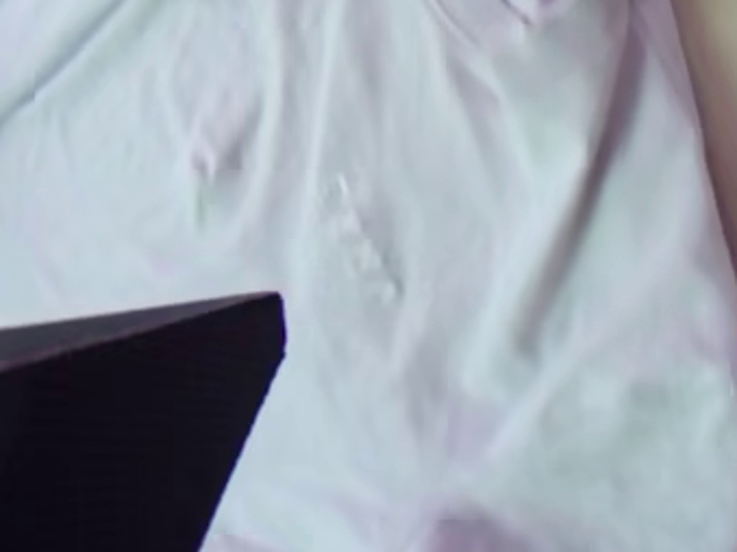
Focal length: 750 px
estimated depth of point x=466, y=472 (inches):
12
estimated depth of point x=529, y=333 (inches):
11
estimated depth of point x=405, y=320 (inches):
12
